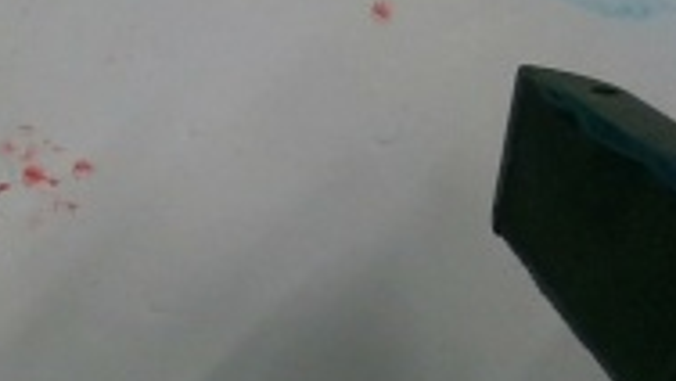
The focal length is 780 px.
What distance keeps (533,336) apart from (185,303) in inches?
2.20

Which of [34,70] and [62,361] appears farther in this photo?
[34,70]

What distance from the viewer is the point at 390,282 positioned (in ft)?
0.433

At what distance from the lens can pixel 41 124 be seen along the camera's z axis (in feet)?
0.498

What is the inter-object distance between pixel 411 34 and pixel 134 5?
0.194ft

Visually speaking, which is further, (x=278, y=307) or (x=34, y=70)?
(x=34, y=70)

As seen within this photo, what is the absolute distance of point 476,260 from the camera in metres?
0.133

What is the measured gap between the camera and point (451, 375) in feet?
0.409

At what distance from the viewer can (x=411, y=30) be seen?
0.154 metres

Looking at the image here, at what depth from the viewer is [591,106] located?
9.5 cm

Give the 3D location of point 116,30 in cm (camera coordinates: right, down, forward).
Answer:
(-4.7, -3.4, 16.1)

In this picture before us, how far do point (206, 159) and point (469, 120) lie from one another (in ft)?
0.157

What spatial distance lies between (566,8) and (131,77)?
0.277 ft

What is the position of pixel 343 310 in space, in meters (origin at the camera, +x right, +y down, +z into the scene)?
(0.000, 0.020, 0.130)

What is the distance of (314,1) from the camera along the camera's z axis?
159 millimetres

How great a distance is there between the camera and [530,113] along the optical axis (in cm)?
10.3

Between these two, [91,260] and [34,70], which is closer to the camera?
[91,260]

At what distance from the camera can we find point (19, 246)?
0.140 metres

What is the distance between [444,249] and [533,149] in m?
0.035

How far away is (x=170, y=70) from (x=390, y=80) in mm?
44

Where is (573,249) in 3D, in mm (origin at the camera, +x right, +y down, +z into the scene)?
(27, 7, 98)
